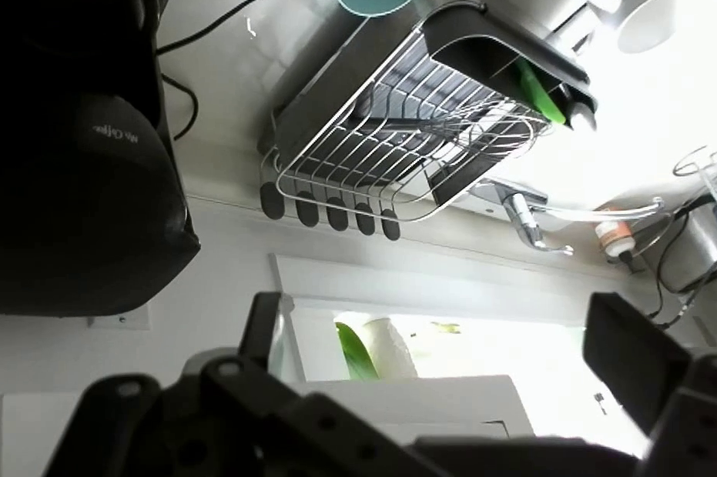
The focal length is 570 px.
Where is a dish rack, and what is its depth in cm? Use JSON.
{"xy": [428, 124], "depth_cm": 75.6}
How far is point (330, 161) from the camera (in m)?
0.84
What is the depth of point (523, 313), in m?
1.19
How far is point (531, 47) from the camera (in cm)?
61.9
